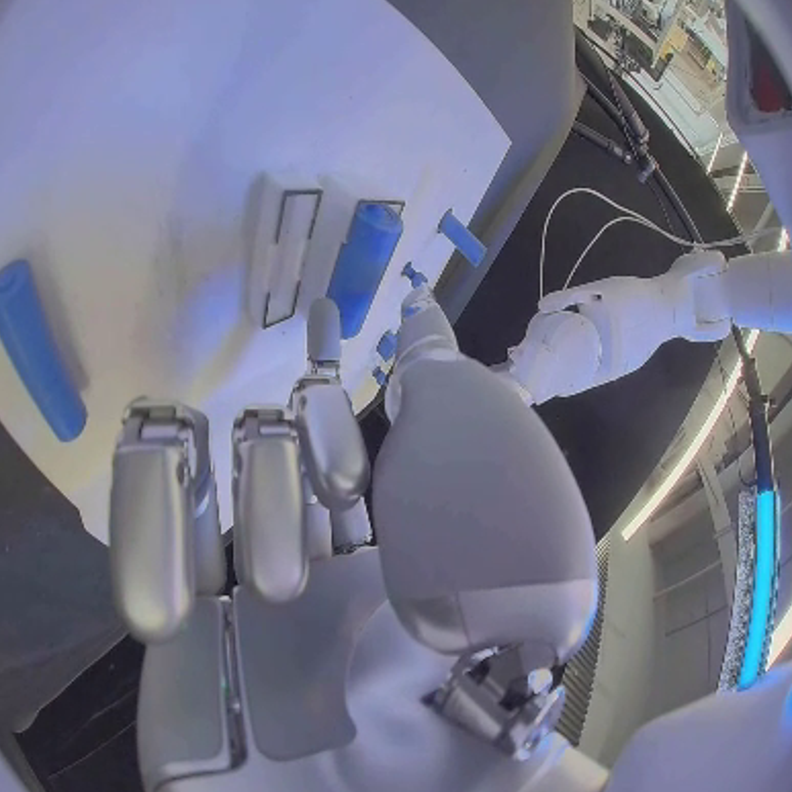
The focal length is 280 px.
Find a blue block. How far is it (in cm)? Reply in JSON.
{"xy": [361, 265], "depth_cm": 12.6}
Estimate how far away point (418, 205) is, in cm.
17.8
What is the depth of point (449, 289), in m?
0.429
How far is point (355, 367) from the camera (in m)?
0.294
